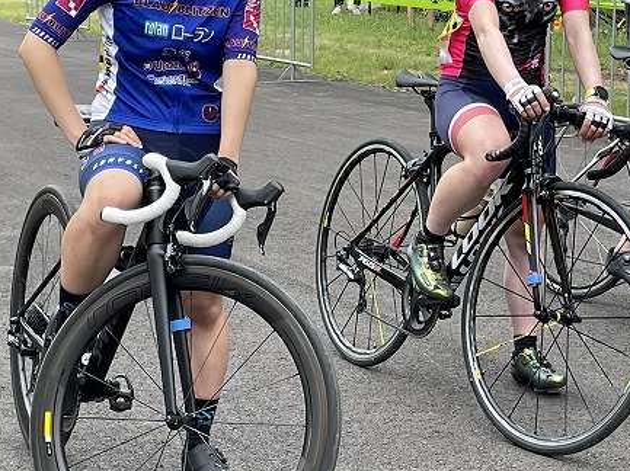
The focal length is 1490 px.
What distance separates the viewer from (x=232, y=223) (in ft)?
12.4

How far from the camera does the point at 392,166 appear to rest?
560 cm

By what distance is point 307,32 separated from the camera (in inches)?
658

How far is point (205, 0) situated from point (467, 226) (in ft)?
4.89

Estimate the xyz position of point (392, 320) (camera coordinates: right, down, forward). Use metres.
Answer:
(0.29, 0.32, 5.65)

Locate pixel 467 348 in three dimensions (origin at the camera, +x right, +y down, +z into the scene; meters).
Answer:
(0.51, 0.37, 4.94)

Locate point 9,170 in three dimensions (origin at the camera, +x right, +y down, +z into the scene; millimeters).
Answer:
(-1985, -424, 9779)

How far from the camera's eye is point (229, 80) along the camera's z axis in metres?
4.22

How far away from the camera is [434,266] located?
206 inches

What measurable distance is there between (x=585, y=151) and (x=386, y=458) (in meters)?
6.12

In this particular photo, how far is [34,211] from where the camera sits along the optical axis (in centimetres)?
464

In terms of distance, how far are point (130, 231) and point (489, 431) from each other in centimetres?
341

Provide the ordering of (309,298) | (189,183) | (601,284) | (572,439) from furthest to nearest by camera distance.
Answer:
(309,298) > (601,284) > (572,439) > (189,183)

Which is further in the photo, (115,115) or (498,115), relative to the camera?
(498,115)

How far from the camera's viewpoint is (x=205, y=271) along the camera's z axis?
3737 millimetres

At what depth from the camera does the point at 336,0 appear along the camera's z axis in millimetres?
22350

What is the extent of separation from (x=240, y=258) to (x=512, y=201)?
2.73 m

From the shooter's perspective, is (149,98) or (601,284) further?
(601,284)

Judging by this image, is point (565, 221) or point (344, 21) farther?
point (344, 21)

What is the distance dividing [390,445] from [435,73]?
413 inches

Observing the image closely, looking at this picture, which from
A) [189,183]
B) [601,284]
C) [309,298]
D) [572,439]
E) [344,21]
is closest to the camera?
[189,183]

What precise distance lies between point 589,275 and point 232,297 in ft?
6.19

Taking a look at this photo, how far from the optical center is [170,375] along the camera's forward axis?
3824mm
